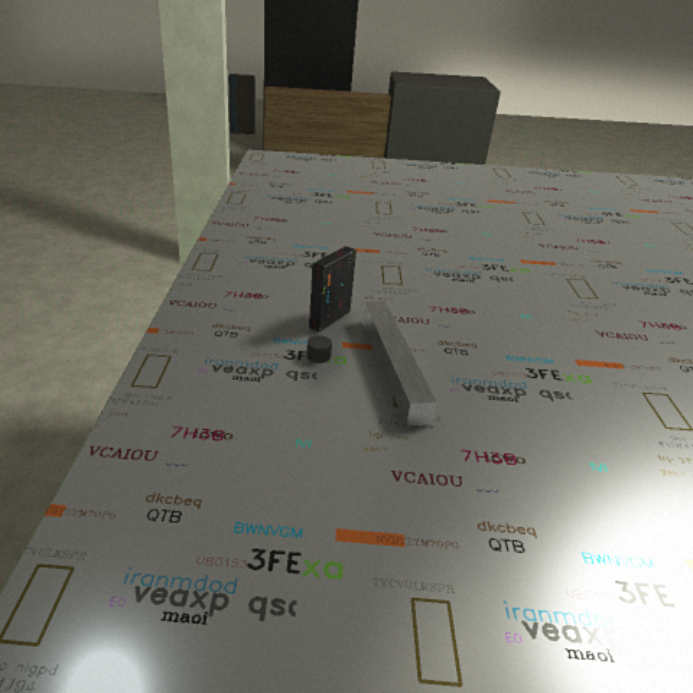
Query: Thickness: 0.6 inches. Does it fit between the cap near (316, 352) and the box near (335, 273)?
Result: yes
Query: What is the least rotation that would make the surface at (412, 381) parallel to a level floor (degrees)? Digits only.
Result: 0
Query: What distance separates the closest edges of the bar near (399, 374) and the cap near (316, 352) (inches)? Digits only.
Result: 1.6
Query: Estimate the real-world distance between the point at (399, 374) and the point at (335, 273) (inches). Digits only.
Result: 4.8
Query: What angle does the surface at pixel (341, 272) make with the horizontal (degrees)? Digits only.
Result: 90
